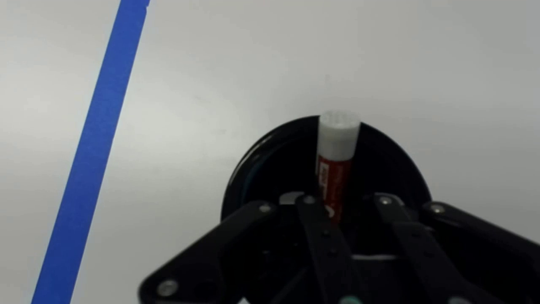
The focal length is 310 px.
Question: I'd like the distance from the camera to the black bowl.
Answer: 15.9 cm

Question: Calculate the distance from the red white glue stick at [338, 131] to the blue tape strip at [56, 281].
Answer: 21.0 cm

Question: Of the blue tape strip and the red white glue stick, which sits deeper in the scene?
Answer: the blue tape strip

